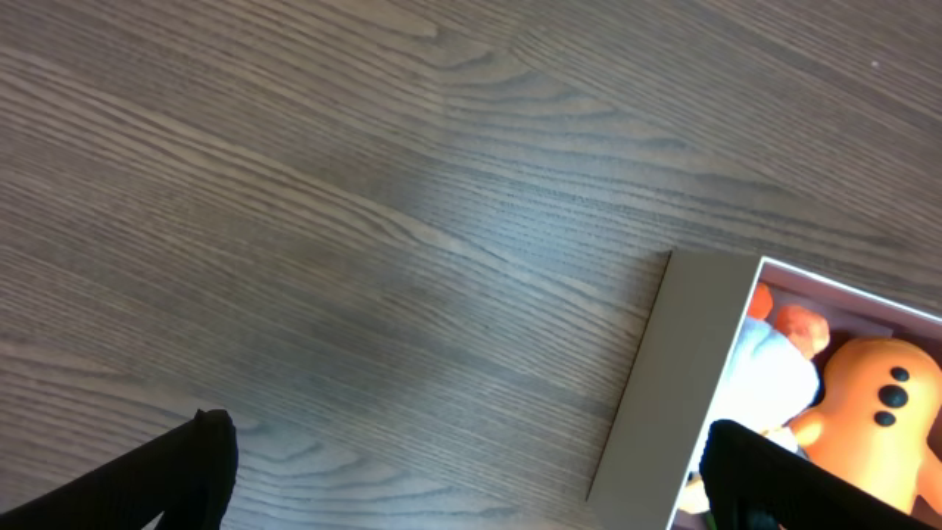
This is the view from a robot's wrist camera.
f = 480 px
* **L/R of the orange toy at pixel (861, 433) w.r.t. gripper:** Right.
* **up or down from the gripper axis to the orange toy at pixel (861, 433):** Down.
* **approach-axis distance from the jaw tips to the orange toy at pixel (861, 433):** 153 mm.
